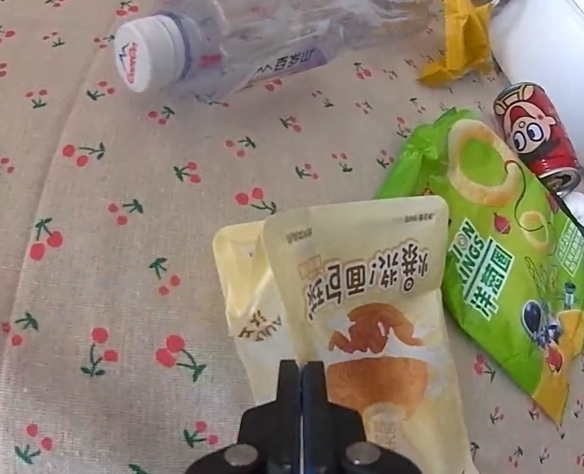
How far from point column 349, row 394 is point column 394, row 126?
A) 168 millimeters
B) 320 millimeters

A) 168 millimeters

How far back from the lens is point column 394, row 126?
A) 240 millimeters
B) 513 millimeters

A) 240 millimeters

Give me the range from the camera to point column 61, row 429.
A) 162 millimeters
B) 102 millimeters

B) 102 millimeters

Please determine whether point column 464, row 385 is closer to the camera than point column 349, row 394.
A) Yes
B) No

B) No

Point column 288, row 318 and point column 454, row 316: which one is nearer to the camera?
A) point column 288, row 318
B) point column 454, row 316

A) point column 288, row 318

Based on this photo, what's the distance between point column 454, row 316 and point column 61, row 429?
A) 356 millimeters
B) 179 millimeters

B) 179 millimeters

